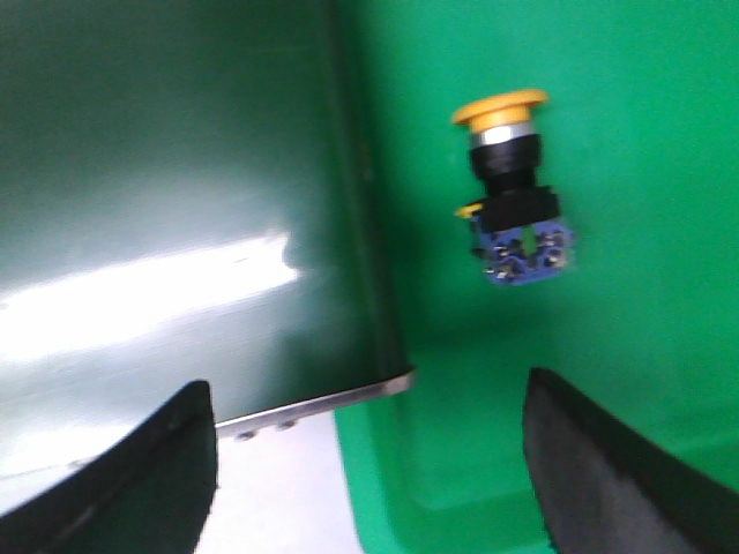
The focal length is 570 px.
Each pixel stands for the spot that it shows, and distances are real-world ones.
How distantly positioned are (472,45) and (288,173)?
0.123m

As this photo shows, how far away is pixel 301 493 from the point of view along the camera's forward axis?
0.254m

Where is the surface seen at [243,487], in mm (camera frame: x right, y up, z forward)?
(-54, -99, 253)

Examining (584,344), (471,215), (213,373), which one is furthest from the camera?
(584,344)

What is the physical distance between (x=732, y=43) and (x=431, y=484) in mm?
244

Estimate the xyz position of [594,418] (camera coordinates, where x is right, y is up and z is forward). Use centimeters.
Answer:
(3.7, -2.5, 9.2)

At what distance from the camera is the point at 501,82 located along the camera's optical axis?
25.9 centimetres

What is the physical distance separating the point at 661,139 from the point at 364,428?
0.185 metres

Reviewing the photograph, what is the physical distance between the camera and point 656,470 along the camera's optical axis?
0.253 ft

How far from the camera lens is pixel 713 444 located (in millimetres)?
261

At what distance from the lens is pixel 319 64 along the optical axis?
0.190m

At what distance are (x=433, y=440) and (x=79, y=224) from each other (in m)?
0.169

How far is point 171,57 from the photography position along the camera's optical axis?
0.187 meters

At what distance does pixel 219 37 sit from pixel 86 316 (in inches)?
3.98

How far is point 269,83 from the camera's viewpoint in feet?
0.619

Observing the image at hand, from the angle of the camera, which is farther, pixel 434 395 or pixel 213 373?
pixel 434 395

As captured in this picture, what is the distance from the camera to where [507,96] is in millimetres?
226

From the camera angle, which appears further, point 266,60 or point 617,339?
point 617,339

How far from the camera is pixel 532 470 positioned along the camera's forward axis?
110mm

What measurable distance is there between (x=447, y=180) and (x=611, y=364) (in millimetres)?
111

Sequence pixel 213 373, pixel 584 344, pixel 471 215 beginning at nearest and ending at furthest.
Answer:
pixel 213 373, pixel 471 215, pixel 584 344

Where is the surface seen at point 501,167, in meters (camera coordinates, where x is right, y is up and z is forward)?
(0.054, 0.038, 0.227)
